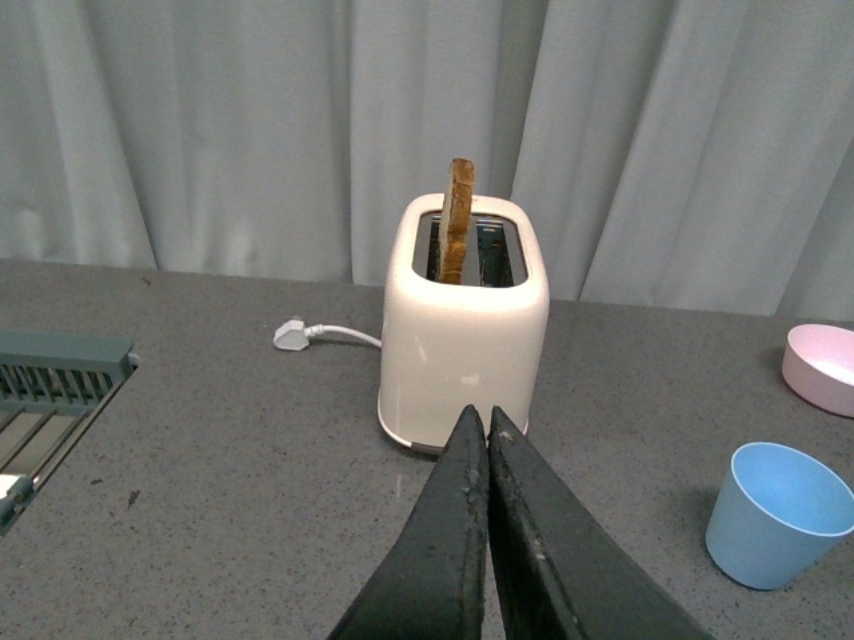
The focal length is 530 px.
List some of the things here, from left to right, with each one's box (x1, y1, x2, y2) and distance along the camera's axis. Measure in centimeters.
- green dish rack: [0, 331, 133, 535]; 58.2 cm
- white power plug: [274, 317, 382, 351]; 58.9 cm
- white toaster: [378, 193, 550, 453]; 39.9 cm
- bread slice: [439, 159, 475, 284]; 38.1 cm
- blue cup: [706, 443, 854, 589]; 39.4 cm
- pink bowl: [782, 324, 854, 417]; 61.1 cm

